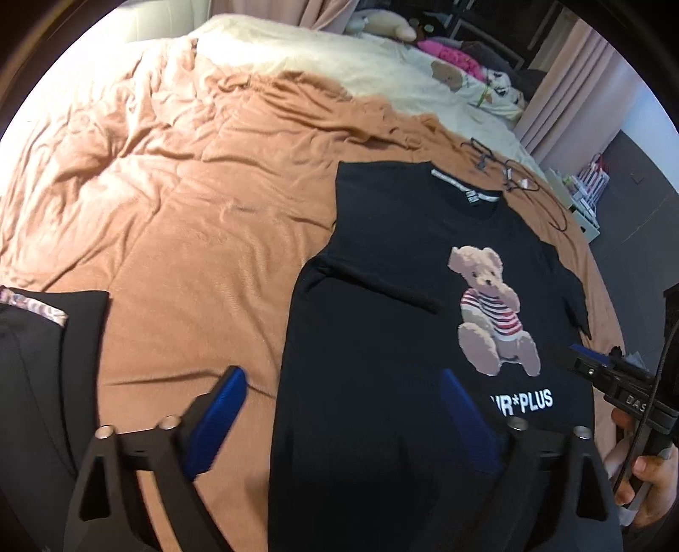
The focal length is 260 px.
* **further back: the point at (x=307, y=365) or the point at (x=518, y=124):** the point at (x=518, y=124)
* **can see the black T-shirt:** yes
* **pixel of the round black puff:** round black puff not found
* **brown blanket in frame:** yes
